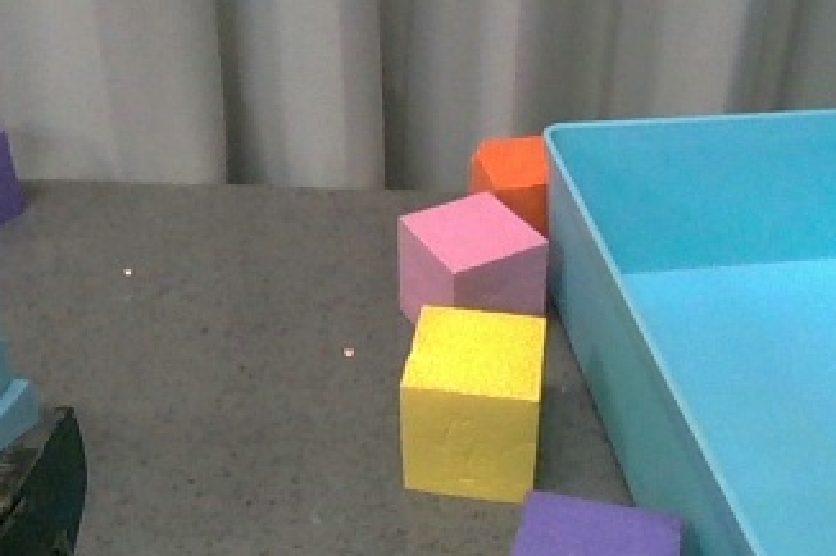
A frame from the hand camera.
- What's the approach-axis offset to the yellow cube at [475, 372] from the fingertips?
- Roughly 26.4 cm.
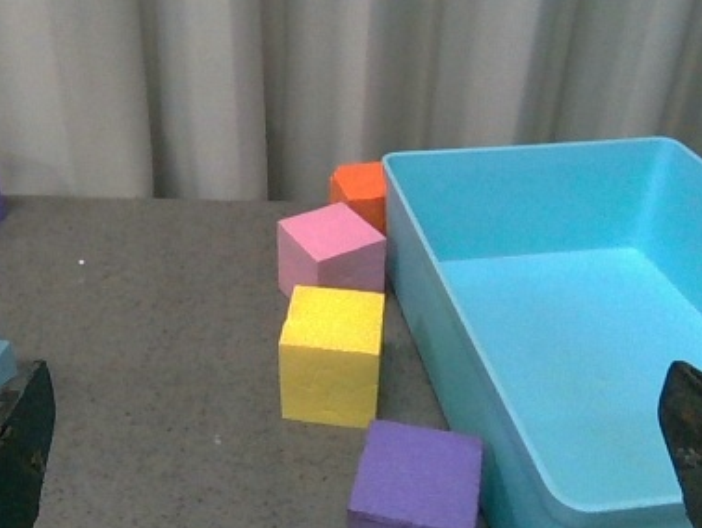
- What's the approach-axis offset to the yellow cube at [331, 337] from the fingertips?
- Roughly 26.2 cm.
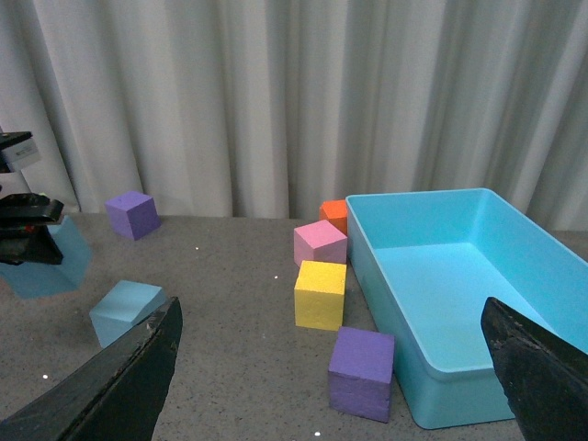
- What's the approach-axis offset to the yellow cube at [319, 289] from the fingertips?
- Roughly 25.4 cm.
